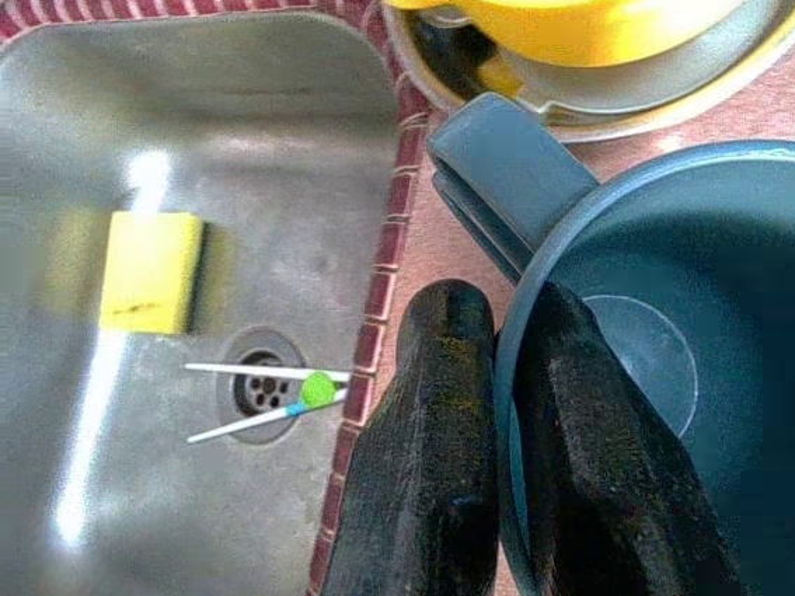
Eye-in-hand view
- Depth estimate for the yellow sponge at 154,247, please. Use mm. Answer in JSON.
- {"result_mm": 440}
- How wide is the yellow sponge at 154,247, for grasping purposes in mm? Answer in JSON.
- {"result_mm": 71}
